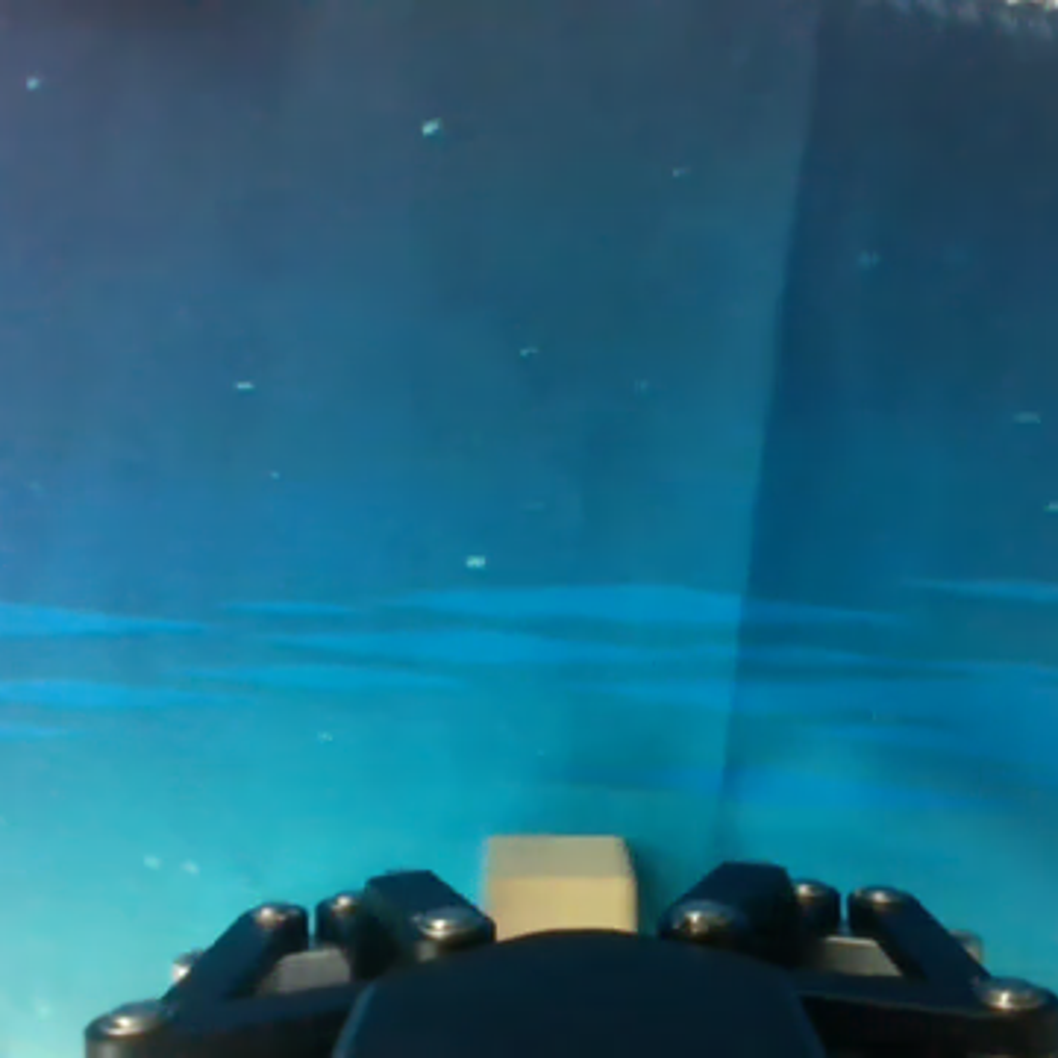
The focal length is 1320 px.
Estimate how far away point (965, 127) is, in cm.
28.9
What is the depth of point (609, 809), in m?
0.291
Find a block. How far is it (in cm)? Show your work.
Position in the image: (562, 880)
Edge pixels: (486, 887), (636, 887)
Size in the image = 636 - 486 = 150 px
Real size: about 3.1 cm
Distance from the camera = focal length * real size / size in the image = 1320 * 3.1 / 150 = 27.3 cm
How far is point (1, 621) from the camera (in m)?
0.285
